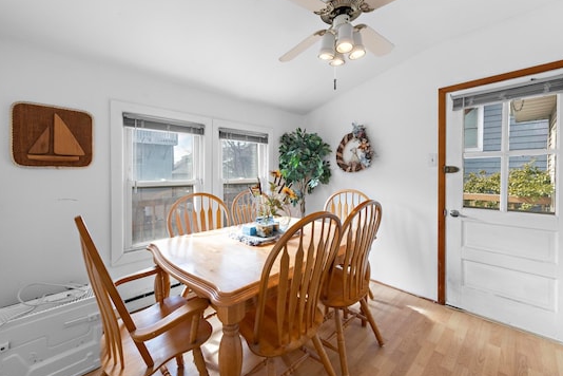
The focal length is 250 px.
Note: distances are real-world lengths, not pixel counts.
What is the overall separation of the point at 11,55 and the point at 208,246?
70.5 inches

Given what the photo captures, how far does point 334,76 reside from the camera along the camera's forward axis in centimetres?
263

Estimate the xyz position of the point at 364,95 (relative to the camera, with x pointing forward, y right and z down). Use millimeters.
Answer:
(2892, 957, -1086)

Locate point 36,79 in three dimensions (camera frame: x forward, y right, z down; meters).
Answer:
(1.62, -1.69, -0.75)

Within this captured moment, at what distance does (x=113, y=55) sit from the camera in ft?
5.96

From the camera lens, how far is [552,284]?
6.47ft

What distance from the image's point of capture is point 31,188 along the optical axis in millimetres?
1640

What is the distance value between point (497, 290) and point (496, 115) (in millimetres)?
1459

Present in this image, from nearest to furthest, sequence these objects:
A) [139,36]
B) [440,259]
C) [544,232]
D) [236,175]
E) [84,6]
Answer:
[84,6] → [139,36] → [544,232] → [440,259] → [236,175]

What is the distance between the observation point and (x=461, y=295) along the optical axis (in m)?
2.36

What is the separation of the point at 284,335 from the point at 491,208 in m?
2.08

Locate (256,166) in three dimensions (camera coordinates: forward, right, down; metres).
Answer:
(3.27, -0.34, -0.30)

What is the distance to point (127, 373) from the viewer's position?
1.00 meters

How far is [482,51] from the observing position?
83.0 inches

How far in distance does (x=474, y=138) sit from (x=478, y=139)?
2cm

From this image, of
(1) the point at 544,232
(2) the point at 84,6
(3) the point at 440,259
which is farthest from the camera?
(3) the point at 440,259

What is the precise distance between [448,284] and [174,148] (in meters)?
2.92

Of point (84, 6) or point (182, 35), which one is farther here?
point (182, 35)

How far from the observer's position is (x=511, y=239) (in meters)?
2.11

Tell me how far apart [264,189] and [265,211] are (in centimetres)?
140

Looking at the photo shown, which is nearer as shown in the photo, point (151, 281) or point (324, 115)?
point (151, 281)

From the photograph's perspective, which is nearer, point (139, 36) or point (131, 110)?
point (139, 36)

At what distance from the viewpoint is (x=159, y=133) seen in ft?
7.65
